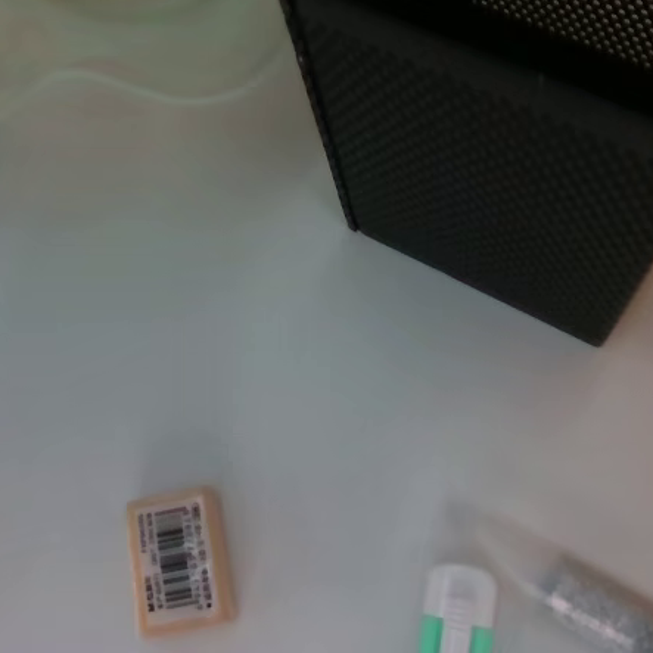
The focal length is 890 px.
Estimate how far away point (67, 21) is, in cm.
28.2
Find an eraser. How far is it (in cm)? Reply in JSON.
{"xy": [177, 531], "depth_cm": 21.5}
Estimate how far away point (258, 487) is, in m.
0.226
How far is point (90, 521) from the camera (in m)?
0.232
